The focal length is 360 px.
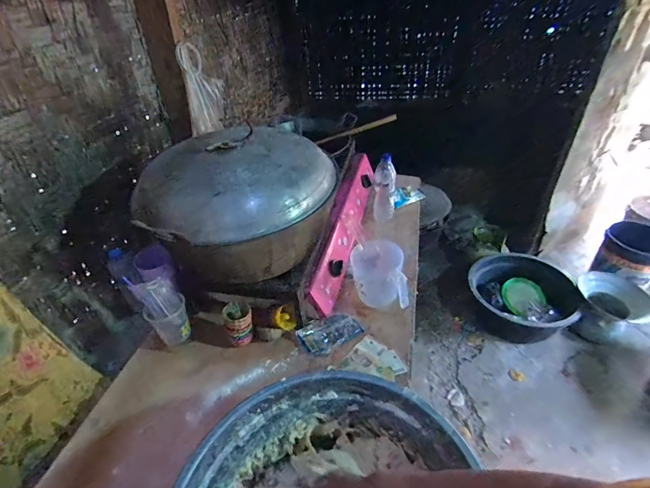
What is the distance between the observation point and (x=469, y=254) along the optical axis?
7.058ft

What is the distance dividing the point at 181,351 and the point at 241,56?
4.387 feet

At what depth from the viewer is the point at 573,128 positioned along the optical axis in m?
2.009

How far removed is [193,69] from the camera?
1.076 meters

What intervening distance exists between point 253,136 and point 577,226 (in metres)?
2.417

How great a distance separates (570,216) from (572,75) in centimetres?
86.2

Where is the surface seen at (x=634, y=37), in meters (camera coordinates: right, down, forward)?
(1.452, -0.969, 1.696)

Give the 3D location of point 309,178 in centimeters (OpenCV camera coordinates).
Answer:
(-3.4, -13.9, 76.1)

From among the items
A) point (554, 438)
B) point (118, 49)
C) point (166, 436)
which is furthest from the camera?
point (554, 438)

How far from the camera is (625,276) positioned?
1.891 metres

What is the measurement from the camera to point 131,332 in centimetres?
107.0

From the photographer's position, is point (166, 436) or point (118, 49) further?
point (118, 49)

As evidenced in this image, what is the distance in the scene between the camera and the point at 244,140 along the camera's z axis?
2.652 feet

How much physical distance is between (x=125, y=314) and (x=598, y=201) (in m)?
2.772

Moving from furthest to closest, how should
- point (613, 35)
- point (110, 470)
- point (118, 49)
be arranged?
1. point (613, 35)
2. point (118, 49)
3. point (110, 470)

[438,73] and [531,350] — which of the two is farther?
[438,73]

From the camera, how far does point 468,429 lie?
1.607 m

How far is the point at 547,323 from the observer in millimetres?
1698

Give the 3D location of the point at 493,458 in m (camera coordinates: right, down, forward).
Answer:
(0.700, 0.892, 1.503)

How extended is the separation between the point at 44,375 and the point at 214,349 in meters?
0.325

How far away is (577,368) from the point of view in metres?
1.735

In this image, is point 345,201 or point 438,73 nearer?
point 345,201

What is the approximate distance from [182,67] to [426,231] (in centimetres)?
151.9
